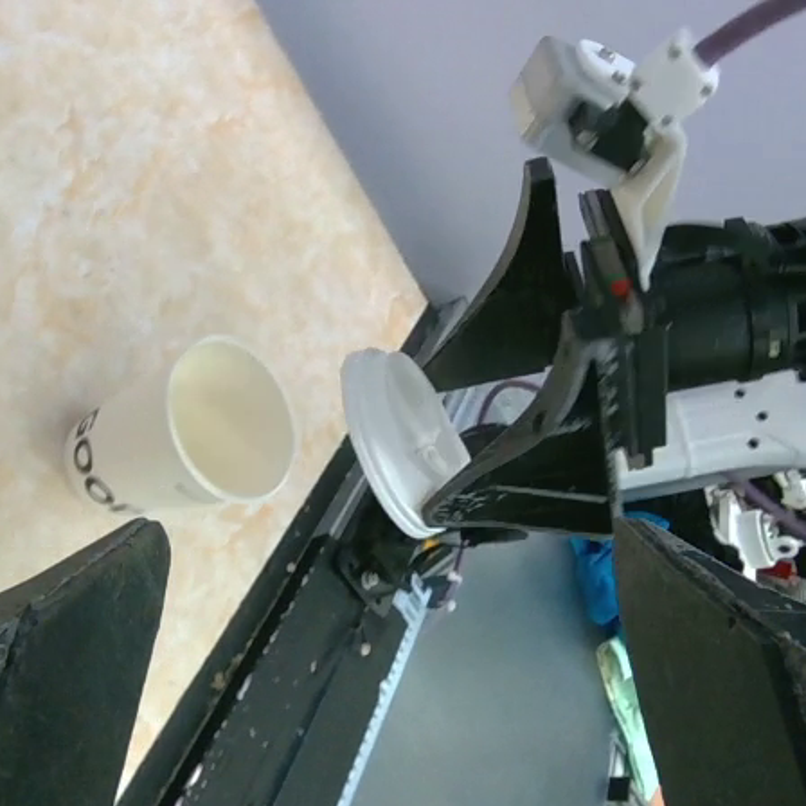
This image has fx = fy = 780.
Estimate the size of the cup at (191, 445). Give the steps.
True span ≈ 12.3 cm
Edge pixels: (99, 507), (281, 387)
Apparent span = √((281 − 99)² + (507 − 387)²) = 218 px
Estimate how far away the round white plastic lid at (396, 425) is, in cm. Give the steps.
True span ≈ 6.8 cm
Edge pixels: (360, 352), (430, 493)
Apparent span = √((430 − 360)² + (493 − 352)²) = 157 px
Depth = focal length × true span ÷ apparent span = 780 × 6.8 ÷ 157 = 33.8 cm
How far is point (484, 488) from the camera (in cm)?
30.6
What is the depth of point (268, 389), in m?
0.422
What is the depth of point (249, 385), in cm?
41.7
